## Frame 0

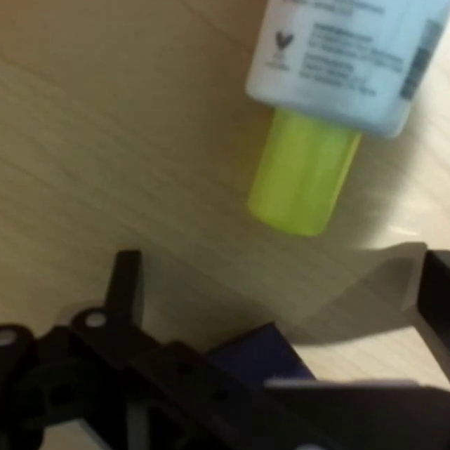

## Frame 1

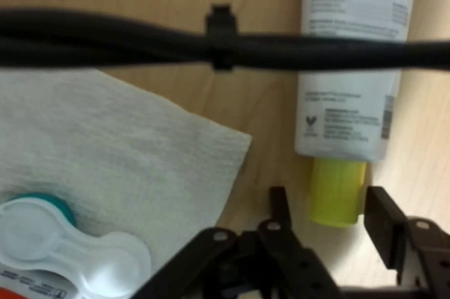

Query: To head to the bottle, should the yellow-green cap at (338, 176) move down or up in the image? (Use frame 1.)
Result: up
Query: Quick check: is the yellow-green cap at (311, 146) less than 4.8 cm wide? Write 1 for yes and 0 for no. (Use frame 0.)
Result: 1
